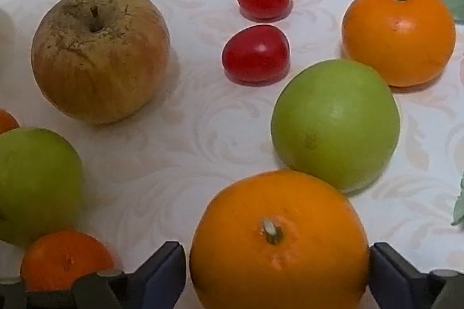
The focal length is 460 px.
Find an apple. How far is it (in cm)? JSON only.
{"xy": [101, 49], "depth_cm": 19.3}
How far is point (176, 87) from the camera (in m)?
0.246
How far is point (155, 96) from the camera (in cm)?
24.4
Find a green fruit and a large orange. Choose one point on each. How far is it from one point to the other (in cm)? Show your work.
Green fruit: pixel (337, 118), depth ≈ 16.4 cm
Large orange: pixel (279, 254), depth ≈ 11.8 cm
Difference in the image plane ≈ 4.4 cm
Depth difference = 16.4 - 11.8 = 4.6 cm
Total distance = √(difference in the image plane² + depth difference²) = √(4.4² + 4.6²) = 6.4 cm
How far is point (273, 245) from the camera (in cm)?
11.9
